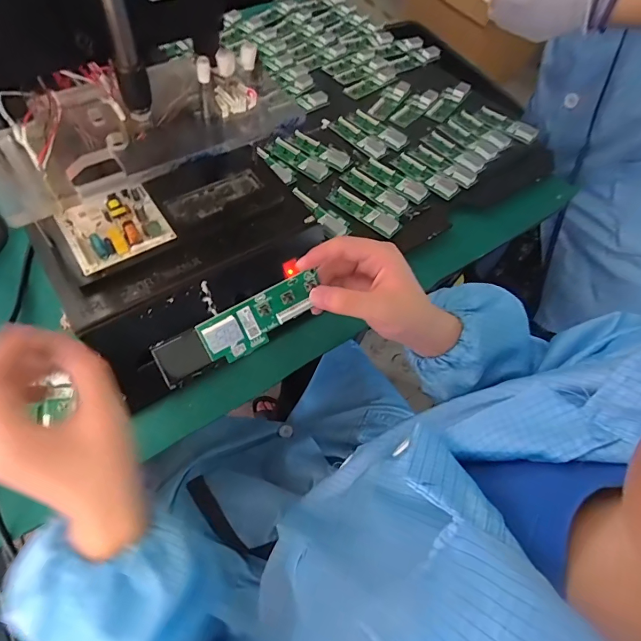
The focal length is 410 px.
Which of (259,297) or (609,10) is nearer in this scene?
(259,297)

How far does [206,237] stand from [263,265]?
65 mm

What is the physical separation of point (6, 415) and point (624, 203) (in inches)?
31.82

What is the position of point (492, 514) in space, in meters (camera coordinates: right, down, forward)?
(0.079, 0.090, 0.200)

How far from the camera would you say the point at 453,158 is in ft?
2.004

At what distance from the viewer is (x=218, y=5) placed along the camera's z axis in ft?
1.102

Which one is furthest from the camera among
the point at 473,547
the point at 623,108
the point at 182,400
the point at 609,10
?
the point at 623,108

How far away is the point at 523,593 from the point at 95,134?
40.0cm

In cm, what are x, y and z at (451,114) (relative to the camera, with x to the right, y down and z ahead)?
(20.1, -32.7, 67.3)

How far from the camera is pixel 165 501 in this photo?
0.482 meters

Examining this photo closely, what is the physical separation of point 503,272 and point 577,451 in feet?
2.396

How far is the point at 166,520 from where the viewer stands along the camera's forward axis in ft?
0.854

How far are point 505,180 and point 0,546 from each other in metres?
0.712

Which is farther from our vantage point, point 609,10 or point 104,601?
point 609,10

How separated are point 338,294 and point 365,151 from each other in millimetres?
362

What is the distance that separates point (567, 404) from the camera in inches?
9.12

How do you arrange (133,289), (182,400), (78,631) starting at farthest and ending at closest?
(182,400), (133,289), (78,631)

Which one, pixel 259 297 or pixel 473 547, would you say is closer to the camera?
pixel 473 547

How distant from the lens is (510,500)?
20.9 cm

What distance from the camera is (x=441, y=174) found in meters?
0.585

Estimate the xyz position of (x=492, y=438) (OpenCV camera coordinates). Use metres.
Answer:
(0.095, 0.067, 0.243)

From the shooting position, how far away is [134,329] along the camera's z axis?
1.163 feet

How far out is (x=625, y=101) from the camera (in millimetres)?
600
